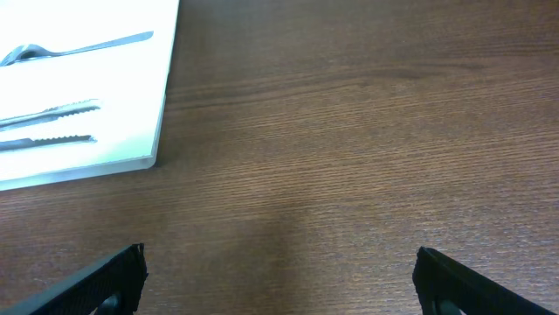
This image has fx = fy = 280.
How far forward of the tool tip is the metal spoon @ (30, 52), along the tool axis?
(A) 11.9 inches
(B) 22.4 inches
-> A
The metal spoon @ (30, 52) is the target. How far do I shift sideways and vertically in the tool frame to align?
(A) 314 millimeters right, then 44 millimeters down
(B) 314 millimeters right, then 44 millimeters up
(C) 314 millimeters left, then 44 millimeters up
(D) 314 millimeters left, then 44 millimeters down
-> C
